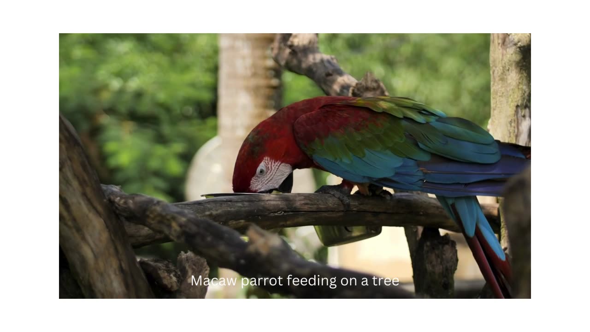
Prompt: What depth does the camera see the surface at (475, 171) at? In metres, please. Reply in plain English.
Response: From the viewpoint of this photo, the surface at (475, 171) is 1.455 metres away.

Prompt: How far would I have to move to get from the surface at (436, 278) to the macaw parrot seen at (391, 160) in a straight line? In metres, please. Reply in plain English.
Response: The straight-line distance between the surface at (436, 278) and the macaw parrot seen at (391, 160) is 0.321 metres.

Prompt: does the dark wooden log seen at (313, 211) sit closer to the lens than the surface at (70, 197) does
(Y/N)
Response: N.

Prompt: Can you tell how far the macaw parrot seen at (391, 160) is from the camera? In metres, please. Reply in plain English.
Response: The z-distance from the camera to the macaw parrot seen at (391, 160) is 1.489 metres.

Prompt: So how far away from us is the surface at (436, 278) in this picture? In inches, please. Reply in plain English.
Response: The range from the camera to the surface at (436, 278) is 66.3 inches.

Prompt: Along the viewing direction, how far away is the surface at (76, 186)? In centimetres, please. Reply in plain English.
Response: Along the camera's viewing axis, the surface at (76, 186) is 125.6 centimetres out.

